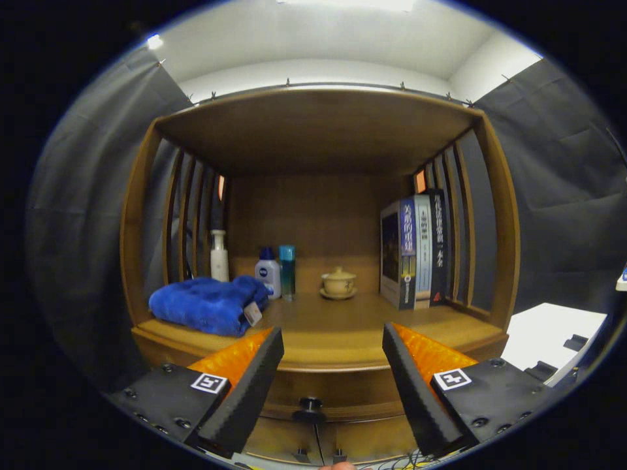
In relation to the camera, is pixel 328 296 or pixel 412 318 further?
pixel 328 296

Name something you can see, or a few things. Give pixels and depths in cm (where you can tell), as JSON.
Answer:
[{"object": "folded towel", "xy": [207, 303], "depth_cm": 26.6}, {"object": "lidded cup", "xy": [338, 282], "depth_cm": 46.9}, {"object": "small dark round drawer knob", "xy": [309, 407]}, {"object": "wooden countertop", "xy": [334, 333], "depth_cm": 28.7}]

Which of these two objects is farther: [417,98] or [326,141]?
[326,141]

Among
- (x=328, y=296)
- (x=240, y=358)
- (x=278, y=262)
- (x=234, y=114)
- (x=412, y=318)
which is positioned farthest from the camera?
(x=278, y=262)

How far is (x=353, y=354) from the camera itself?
21.7 centimetres

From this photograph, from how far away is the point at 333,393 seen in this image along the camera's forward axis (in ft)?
0.60

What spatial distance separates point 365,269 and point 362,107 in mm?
451

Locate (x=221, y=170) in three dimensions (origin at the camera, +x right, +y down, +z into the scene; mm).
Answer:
(-256, -204, 524)

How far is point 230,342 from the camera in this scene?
0.787 feet

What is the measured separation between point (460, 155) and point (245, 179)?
0.57m

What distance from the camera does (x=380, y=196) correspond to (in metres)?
0.58

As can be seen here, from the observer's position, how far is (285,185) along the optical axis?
1.960ft

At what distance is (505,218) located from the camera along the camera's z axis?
0.21 m

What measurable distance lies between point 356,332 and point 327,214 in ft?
1.24

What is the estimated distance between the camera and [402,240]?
0.38m

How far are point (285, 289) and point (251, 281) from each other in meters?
0.14

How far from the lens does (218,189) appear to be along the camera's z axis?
54.8cm

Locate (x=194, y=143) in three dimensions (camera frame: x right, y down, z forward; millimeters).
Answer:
(-251, -218, 353)
